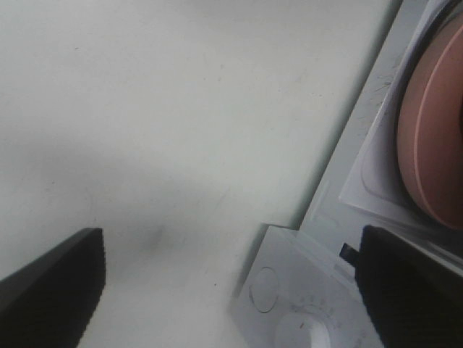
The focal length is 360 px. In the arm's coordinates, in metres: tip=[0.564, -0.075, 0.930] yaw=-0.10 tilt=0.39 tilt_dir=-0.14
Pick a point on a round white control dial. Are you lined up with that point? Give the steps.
Round white control dial: pixel (301, 330)
Where the gripper would land: (138, 120)
Error right in the picture ≈ 0.080 m
Error up in the picture ≈ -0.126 m
Picture right, in the arm's axes = (cos(yaw), sin(yaw)) = (cos(-0.10), sin(-0.10)) = (0.995, -0.100)
Picture up, in the arm's axes = (-sin(yaw), cos(yaw)) = (0.100, 0.995)
Move = error right × picture right + error up × picture up = 0.080 × (0.995, -0.100) + (-0.126) × (0.100, 0.995) = (0.067, -0.133) m
Goal = tip + move = (0.564, -0.075) + (0.067, -0.133) = (0.631, -0.208) m
Distance to move = √(0.067² + (-0.133)²) = 0.149 m
Lined up (within 0.02 m)? 0.149 ≥ 0.02, so no
